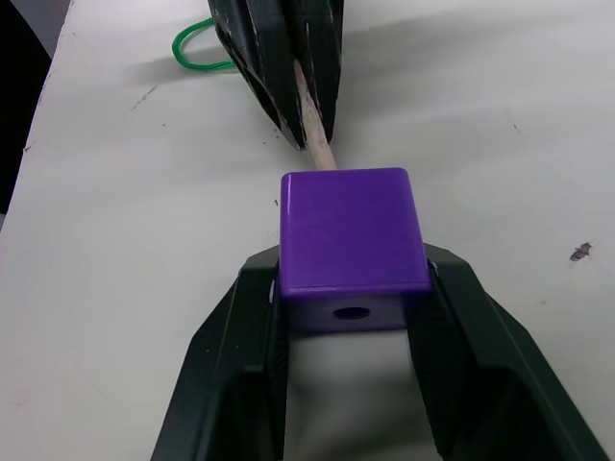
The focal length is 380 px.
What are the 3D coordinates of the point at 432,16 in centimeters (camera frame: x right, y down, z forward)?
(5.2, -8.8, 15.3)

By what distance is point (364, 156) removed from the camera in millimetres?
121

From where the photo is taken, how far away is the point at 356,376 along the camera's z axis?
86 millimetres

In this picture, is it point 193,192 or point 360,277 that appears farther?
point 193,192

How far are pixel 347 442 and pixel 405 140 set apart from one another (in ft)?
0.296

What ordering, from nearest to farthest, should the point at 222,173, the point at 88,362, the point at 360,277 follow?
the point at 360,277, the point at 88,362, the point at 222,173

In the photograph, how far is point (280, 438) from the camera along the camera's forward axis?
69 millimetres

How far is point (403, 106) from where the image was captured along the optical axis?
0.131 meters

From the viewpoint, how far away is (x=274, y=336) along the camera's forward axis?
0.062 m

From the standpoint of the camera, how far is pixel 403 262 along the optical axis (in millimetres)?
71

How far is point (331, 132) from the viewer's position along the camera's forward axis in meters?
0.102

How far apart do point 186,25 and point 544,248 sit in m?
0.169

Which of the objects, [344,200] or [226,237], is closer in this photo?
[344,200]

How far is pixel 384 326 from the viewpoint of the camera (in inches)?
3.42

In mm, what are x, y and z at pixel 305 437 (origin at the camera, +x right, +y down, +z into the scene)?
(-1, 45, 81)

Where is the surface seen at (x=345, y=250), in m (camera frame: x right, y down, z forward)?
(0.007, 0.004, 0.072)

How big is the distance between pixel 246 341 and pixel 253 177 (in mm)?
70

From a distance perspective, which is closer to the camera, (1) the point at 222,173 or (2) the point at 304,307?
(2) the point at 304,307

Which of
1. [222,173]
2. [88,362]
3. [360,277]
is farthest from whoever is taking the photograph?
[222,173]

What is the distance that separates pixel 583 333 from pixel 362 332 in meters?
0.054

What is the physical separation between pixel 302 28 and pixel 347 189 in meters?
0.048

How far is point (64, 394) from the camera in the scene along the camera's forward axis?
0.296 feet

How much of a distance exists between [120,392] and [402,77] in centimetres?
13.3
